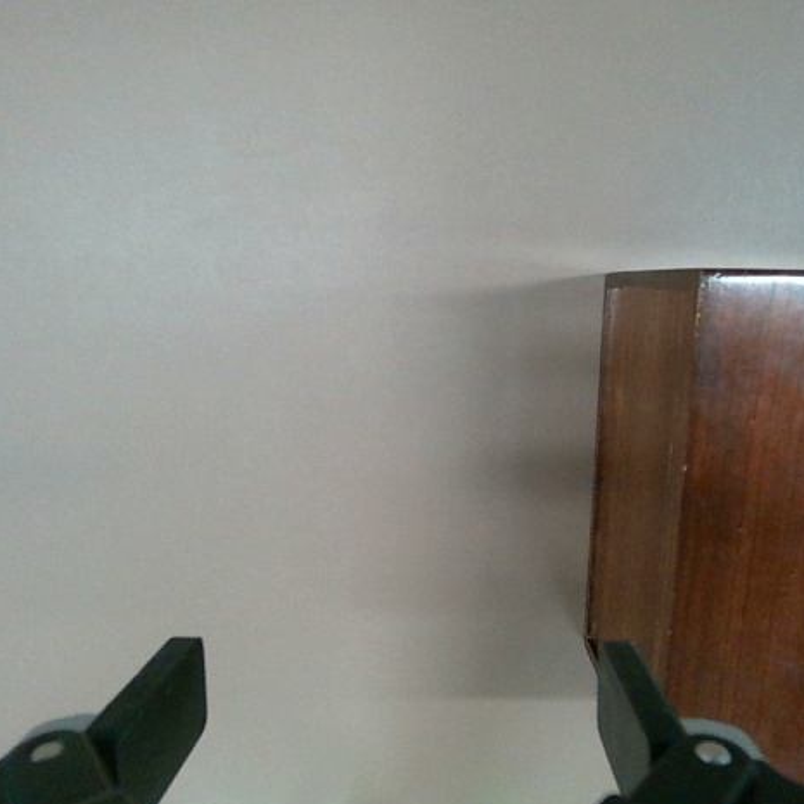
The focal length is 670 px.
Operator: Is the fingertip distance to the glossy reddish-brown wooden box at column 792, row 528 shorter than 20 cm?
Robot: no
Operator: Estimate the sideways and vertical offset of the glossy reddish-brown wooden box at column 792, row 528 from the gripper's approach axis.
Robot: 22.0 cm right / 2.2 cm down
